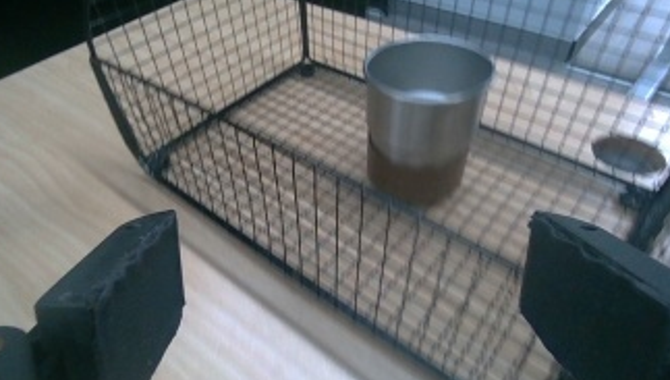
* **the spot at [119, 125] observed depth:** 32.5 cm.
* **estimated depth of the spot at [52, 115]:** 41.7 cm.
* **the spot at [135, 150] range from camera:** 34.2 cm.
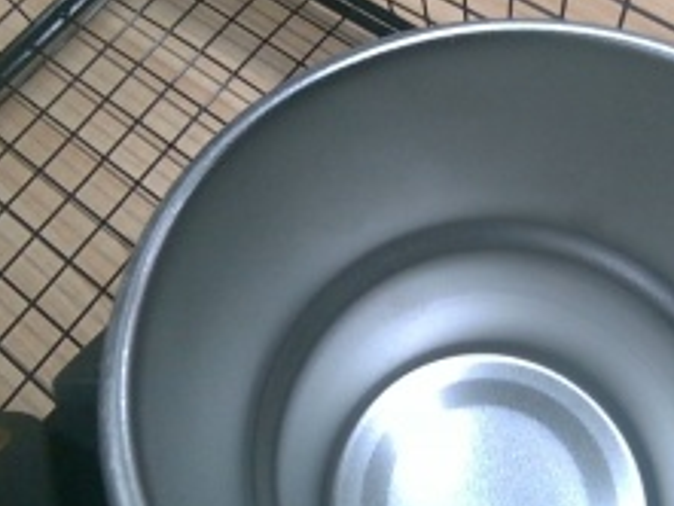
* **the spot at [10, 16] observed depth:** 21.8 cm.
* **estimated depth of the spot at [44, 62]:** 20.8 cm.
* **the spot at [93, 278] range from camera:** 17.9 cm.
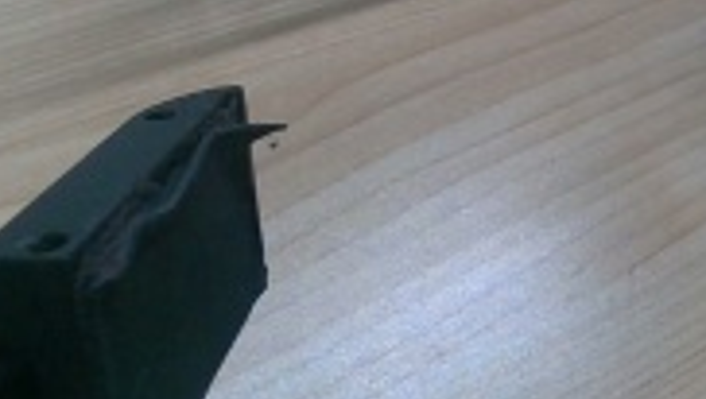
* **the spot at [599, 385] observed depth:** 17.1 cm.
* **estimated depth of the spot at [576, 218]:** 19.1 cm.
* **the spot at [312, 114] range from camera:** 20.5 cm.
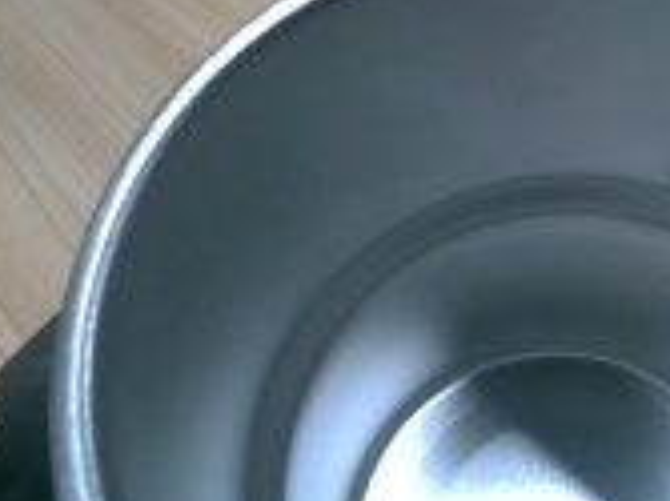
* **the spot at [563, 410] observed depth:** 10.6 cm.
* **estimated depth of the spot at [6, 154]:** 23.1 cm.
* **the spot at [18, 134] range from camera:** 23.5 cm.
